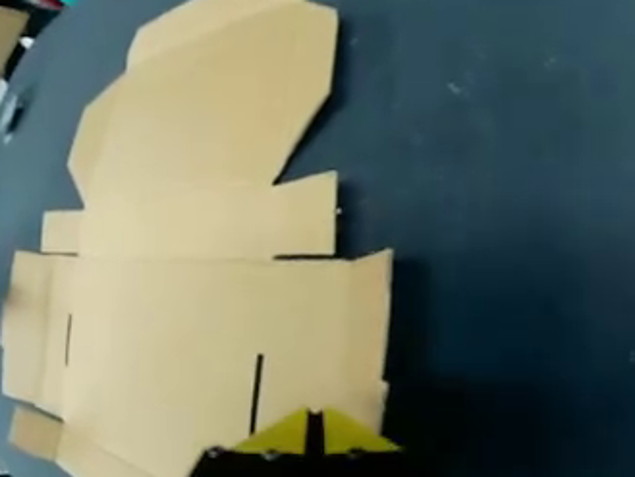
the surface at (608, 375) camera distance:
5 in.
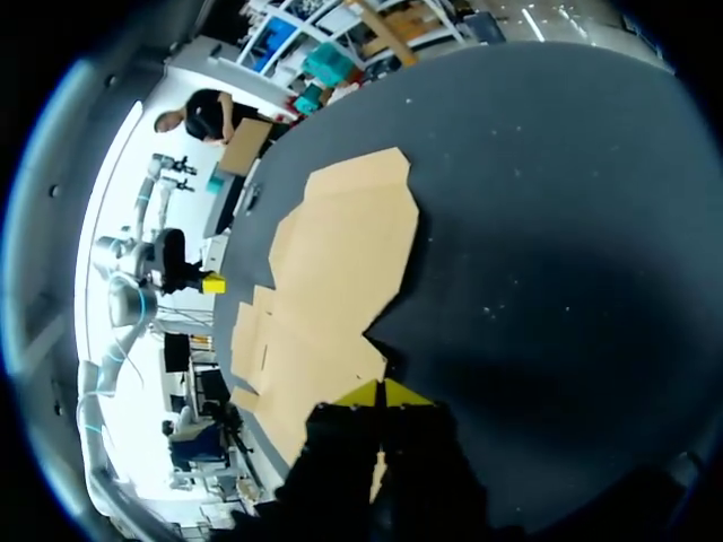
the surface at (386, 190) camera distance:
8 in.
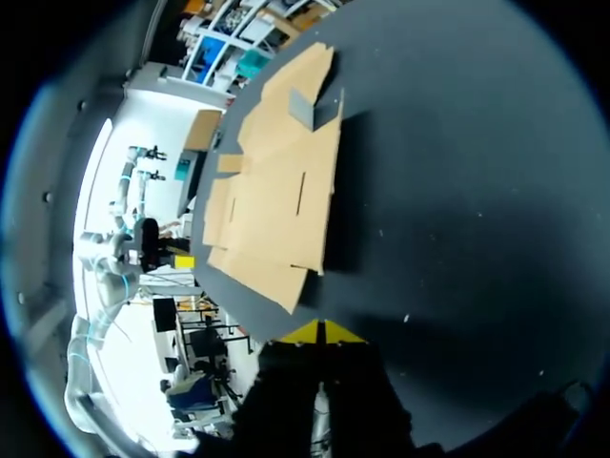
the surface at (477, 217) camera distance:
3 in.
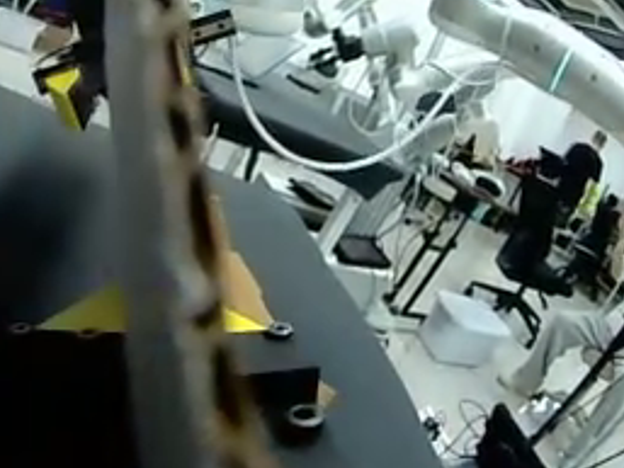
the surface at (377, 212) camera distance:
87 in.
